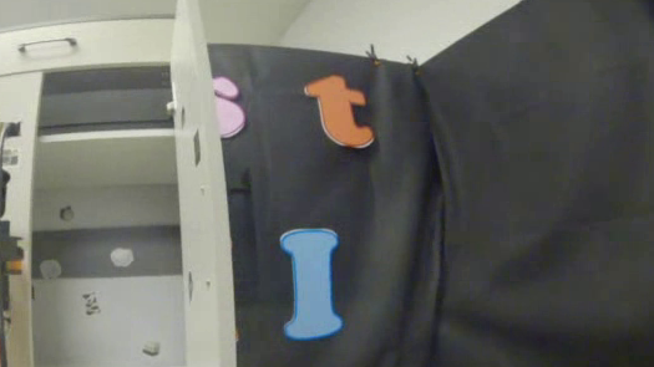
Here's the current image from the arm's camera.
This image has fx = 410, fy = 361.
Range to the tall pale double-door shoe cabinet at (x=51, y=259)?
Answer: 27.7 inches.
what depth is the surface at (x=439, y=50) at
Answer: 50.6 inches.
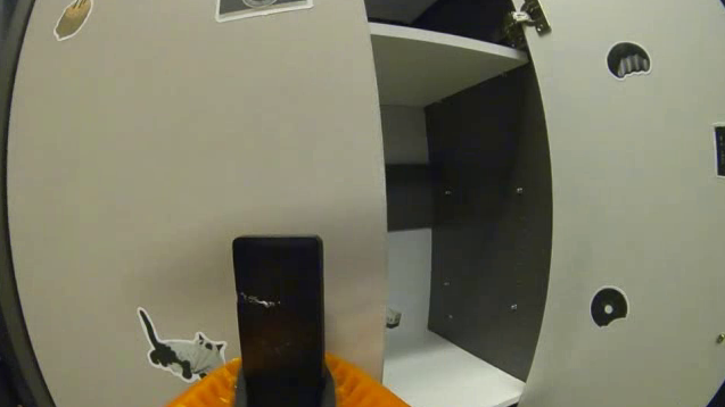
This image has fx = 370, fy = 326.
Range to the cat at (x=179, y=349)?
Answer: 6.3 inches.
what depth is the surface at (x=113, y=90) at
Answer: 6.4 inches.
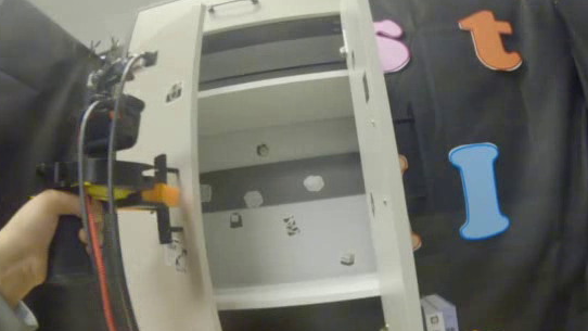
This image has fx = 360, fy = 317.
Range to the tall white double-door shoe cabinet at (x=279, y=155)?
Answer: 37.1 inches.
what depth is the surface at (x=397, y=263) at
Answer: 13.3 inches.
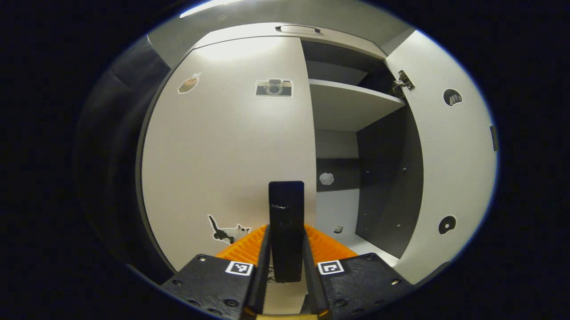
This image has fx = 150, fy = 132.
Range to the dark upright rectangular handle at (x=286, y=222)?
Answer: 4.4 inches.
what depth is the surface at (x=290, y=180) at
Answer: 5.5 inches.
